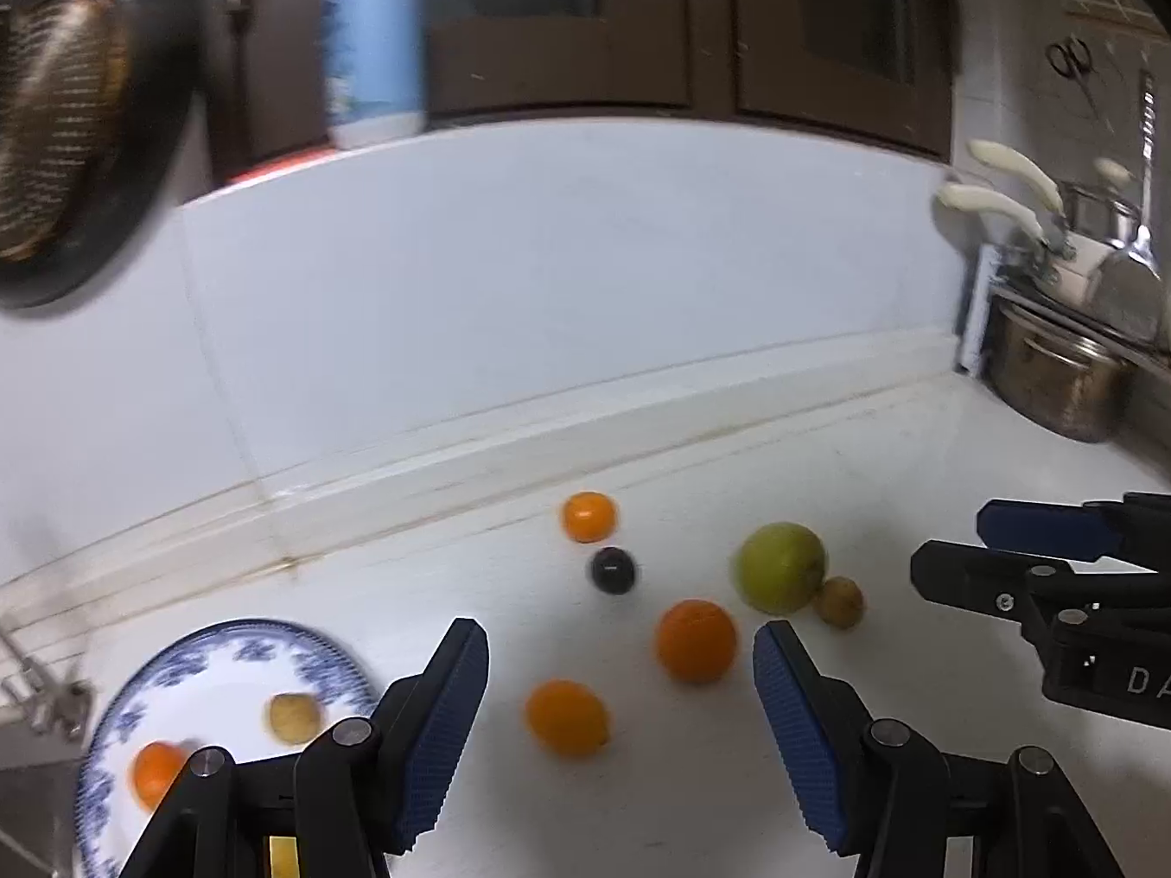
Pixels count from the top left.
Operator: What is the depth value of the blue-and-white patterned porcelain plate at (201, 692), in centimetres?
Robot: 21.9 centimetres
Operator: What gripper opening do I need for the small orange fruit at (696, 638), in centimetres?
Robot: 3.7 centimetres
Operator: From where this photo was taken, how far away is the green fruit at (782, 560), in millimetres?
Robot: 254 millimetres
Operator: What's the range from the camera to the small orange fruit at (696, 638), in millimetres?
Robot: 231 millimetres
